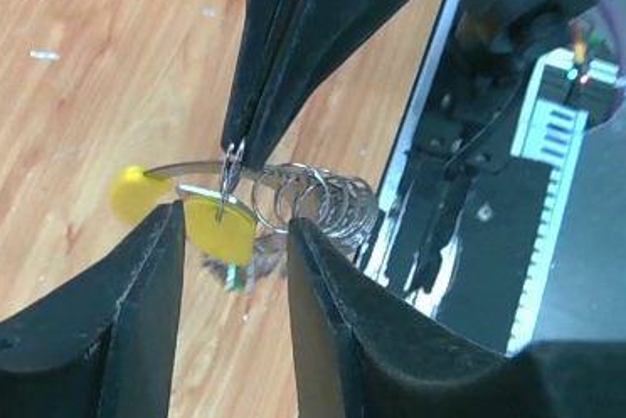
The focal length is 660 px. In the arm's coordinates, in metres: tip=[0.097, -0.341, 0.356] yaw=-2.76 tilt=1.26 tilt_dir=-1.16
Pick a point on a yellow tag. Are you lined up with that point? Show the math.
Yellow tag: at (226, 238)
Spot straight below the gripper: (270, 351)
Gap right in the picture ≈ -0.006 m
Gap up in the picture ≈ 0.009 m
Picture right, in the arm's axes = (cos(yaw), sin(yaw)) = (cos(-2.76), sin(-2.76)) = (-0.928, -0.372)
Picture up, in the arm's axes = (-sin(yaw), cos(yaw)) = (0.372, -0.928)
Move = gap right × picture right + gap up × picture up = -0.006 × (-0.928, -0.372) + 0.009 × (0.372, -0.928) = (0.009, -0.006) m
Target = tip + move = (0.097, -0.341) + (0.009, -0.006) = (0.106, -0.347) m
Distance to move = √(0.009² + (-0.006)²) = 0.011 m
Lined up (within 0.02 m)? 0.011 < 0.02, so yes
